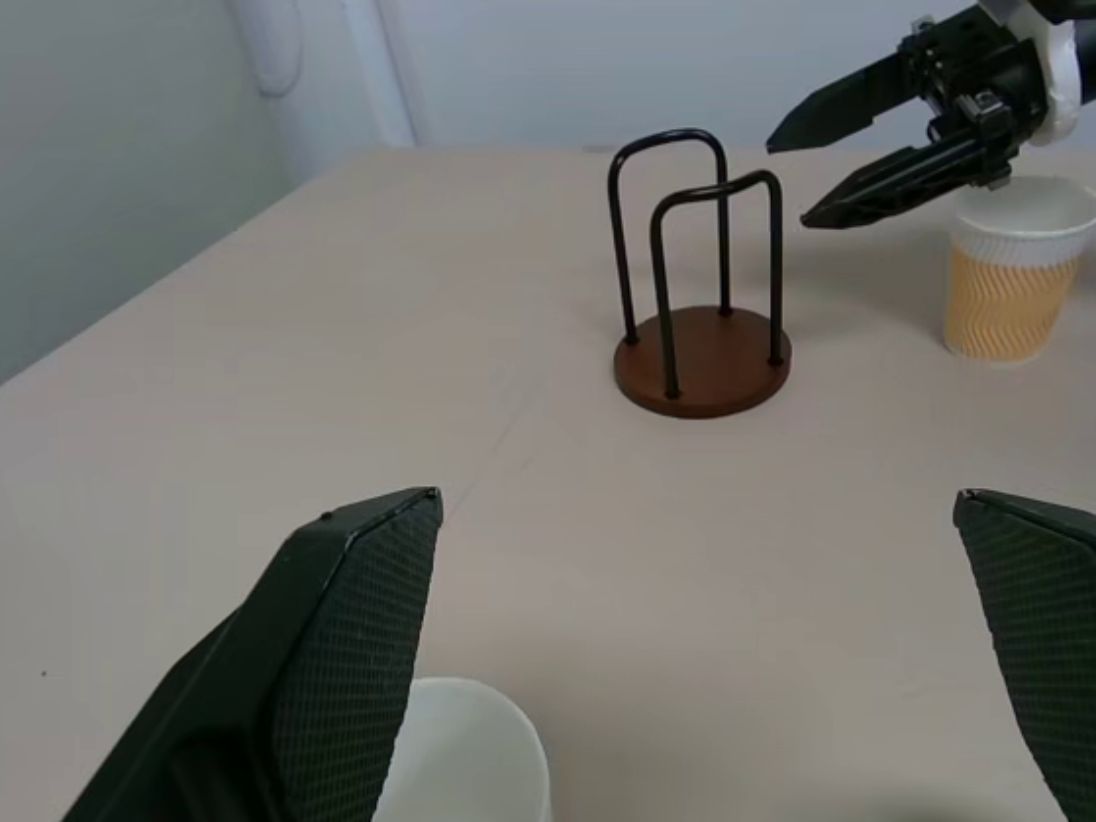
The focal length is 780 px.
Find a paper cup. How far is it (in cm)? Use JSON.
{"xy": [1020, 234], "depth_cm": 37.1}
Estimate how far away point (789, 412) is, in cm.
41.3
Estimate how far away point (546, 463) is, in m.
0.411
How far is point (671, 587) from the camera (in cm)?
33.7
